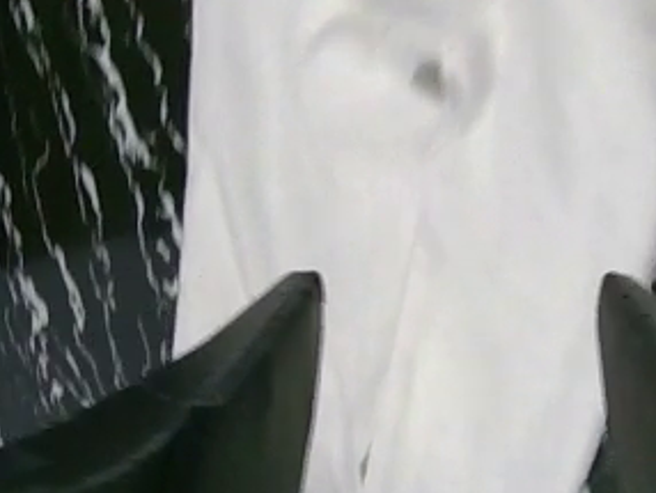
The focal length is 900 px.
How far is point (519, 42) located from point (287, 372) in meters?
0.202

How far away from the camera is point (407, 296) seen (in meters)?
0.361

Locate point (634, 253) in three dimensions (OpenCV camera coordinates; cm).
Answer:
(10.0, 0.3, 28.4)

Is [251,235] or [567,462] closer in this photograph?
[567,462]

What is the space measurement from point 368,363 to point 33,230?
287 millimetres

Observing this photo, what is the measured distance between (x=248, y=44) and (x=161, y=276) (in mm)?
170

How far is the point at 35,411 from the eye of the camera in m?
0.677

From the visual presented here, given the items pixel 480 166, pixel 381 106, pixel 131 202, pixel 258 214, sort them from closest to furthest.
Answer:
1. pixel 480 166
2. pixel 381 106
3. pixel 258 214
4. pixel 131 202

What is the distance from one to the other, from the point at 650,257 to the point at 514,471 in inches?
4.34

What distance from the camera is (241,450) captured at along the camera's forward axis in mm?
96

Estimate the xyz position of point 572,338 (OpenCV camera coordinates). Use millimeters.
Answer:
(85, 32, 307)

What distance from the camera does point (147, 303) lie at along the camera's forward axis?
524mm

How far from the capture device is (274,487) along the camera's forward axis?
0.370ft

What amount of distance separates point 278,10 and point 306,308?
0.812ft

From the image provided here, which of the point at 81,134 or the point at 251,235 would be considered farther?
the point at 81,134

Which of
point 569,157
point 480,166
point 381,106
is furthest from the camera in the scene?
point 381,106

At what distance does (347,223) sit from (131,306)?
211 millimetres

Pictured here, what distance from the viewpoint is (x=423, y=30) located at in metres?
0.316

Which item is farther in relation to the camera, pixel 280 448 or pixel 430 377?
pixel 430 377

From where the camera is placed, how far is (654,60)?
10.32 inches

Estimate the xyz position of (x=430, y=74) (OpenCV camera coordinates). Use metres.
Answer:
(0.037, -0.062, 0.320)

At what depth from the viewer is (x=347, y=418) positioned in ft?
1.335

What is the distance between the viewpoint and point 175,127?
1.485 ft
